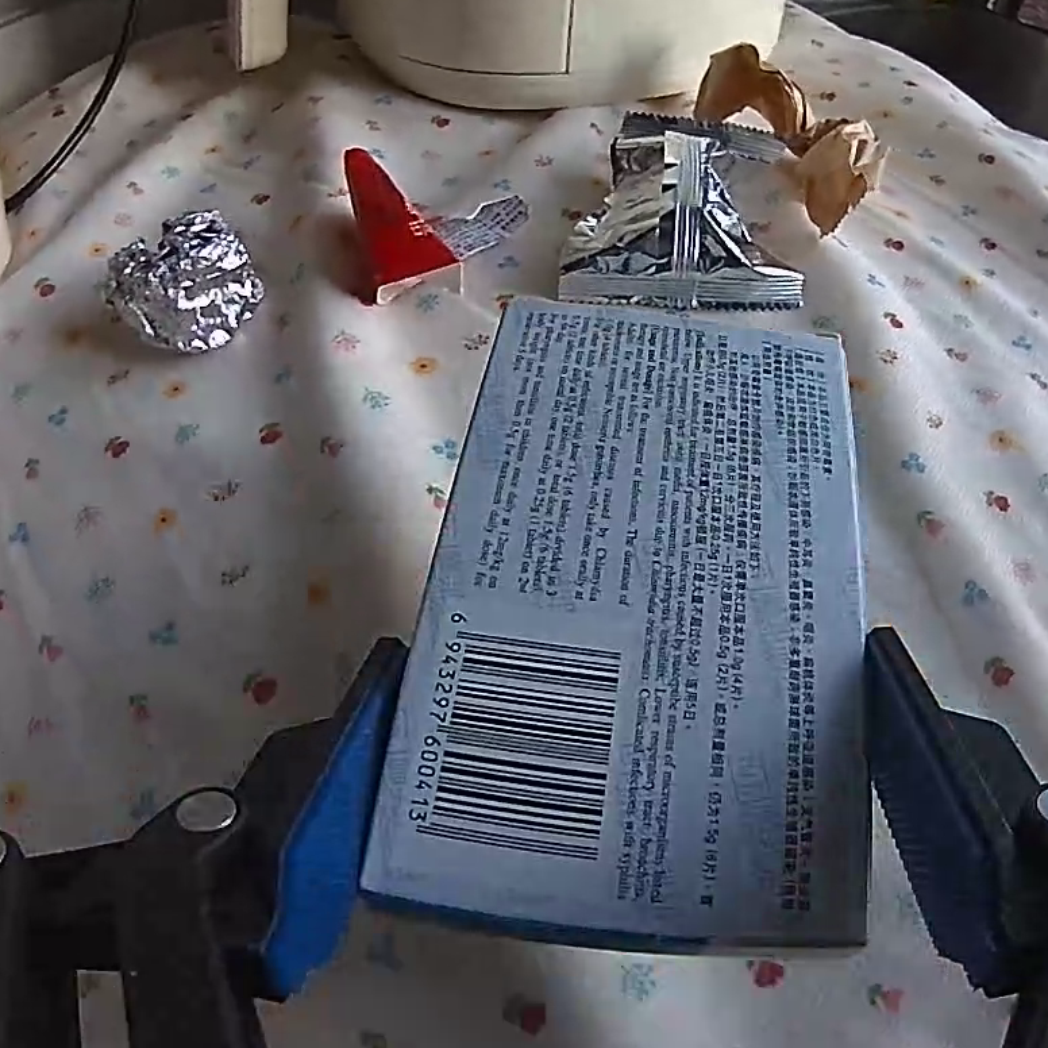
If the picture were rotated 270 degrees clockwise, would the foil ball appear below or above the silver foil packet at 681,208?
Below

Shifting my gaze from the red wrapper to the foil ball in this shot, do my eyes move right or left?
Left

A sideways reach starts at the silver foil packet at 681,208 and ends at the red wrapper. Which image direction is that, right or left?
Left

